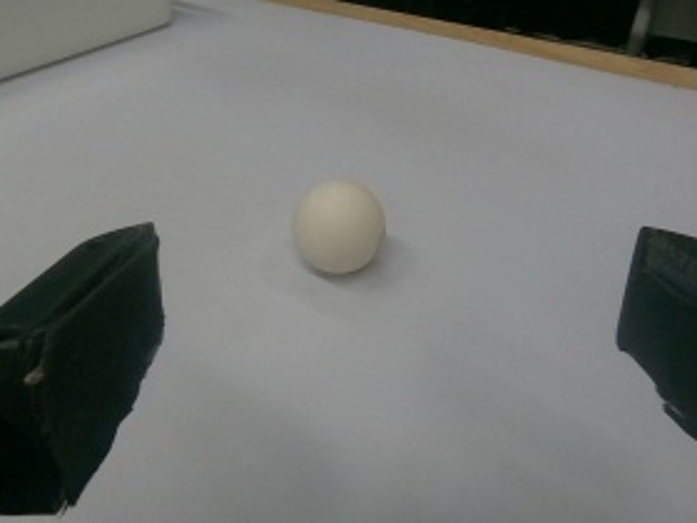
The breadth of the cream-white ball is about 3.7cm.
